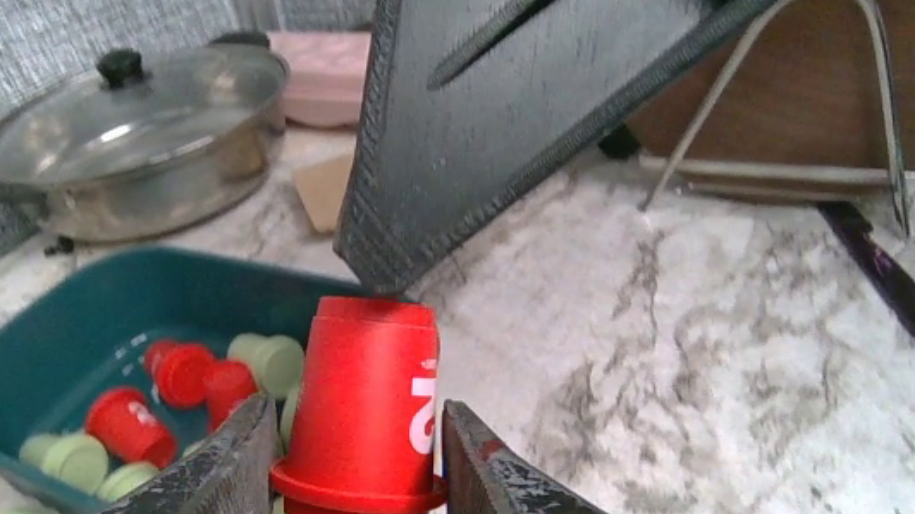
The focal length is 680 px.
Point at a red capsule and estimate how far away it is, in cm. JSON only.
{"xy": [363, 408], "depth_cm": 13.3}
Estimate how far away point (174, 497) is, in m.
0.091
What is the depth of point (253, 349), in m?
0.379
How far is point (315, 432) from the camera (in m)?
0.135
